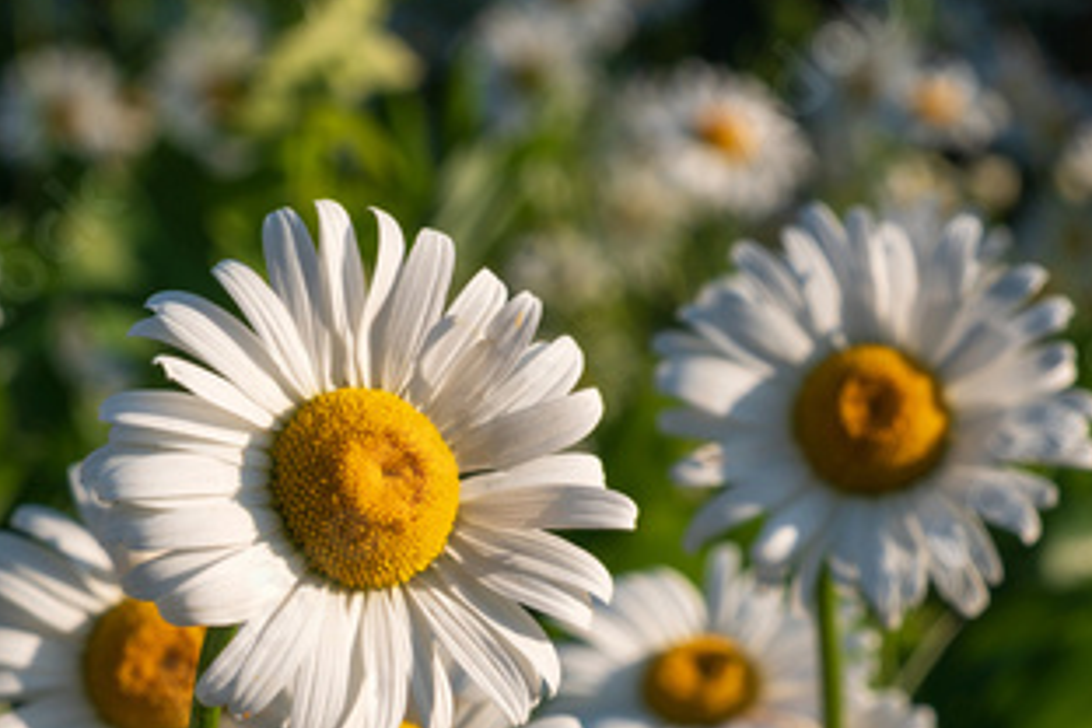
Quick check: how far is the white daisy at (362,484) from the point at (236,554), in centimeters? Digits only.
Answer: 1.4
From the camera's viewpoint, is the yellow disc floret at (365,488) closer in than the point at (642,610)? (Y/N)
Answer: Y
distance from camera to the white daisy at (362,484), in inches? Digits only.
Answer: 10.0
